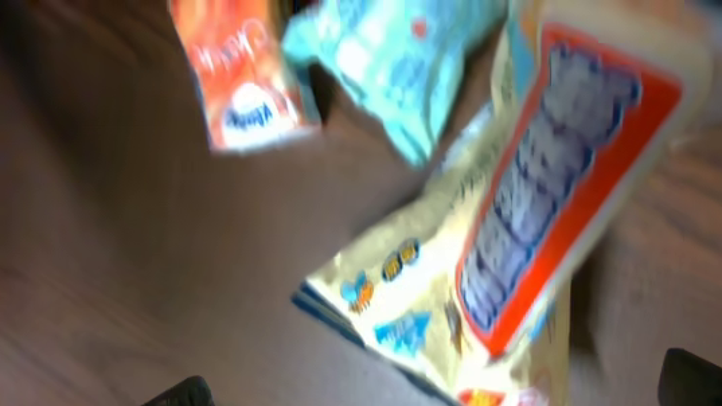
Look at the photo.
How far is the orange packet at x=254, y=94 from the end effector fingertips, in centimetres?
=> Around 16.0 centimetres to the orange packet at x=254, y=94.
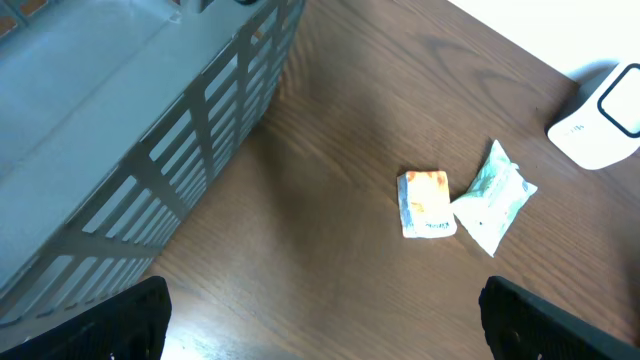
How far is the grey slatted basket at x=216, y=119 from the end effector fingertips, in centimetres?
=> Around 13.7 centimetres to the grey slatted basket at x=216, y=119.
